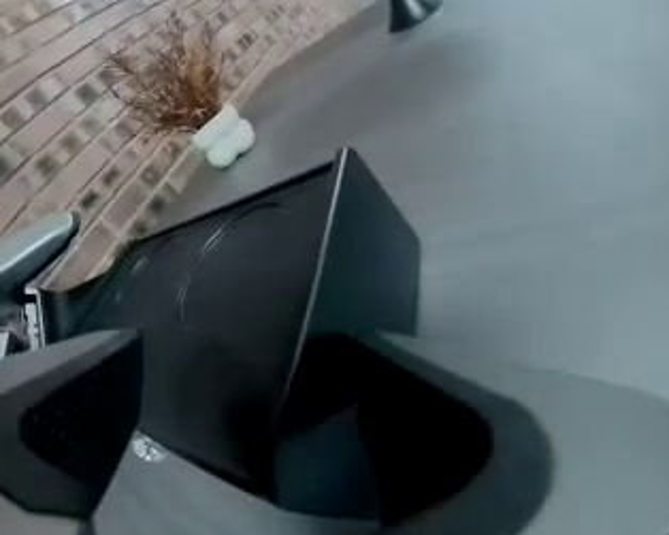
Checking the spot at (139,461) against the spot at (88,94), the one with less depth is the spot at (139,461).
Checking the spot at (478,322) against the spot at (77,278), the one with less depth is the spot at (478,322).
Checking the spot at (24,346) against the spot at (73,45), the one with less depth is the spot at (24,346).
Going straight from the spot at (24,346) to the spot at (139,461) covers 13.1 centimeters.
